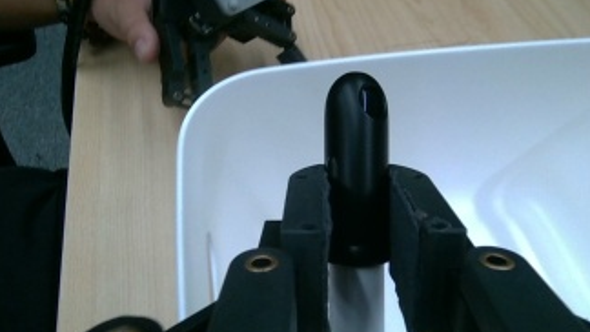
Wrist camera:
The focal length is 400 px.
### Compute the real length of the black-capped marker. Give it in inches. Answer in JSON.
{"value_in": 1.9}

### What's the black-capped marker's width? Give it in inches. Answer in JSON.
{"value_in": 0.6}

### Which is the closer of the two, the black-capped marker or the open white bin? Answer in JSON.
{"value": "black-capped marker"}

